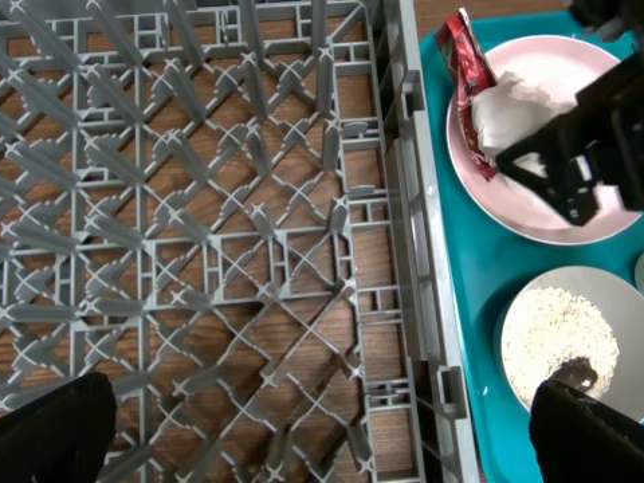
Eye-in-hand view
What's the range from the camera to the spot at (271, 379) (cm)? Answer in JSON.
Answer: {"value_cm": 32.3}
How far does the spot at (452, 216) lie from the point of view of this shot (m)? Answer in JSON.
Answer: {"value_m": 0.367}
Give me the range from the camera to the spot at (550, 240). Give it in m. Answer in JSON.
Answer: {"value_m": 0.347}
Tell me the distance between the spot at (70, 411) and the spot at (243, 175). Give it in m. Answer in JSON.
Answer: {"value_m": 0.298}
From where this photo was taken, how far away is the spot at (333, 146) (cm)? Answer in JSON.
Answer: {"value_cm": 33.0}
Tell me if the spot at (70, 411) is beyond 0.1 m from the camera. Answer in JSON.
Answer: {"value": false}
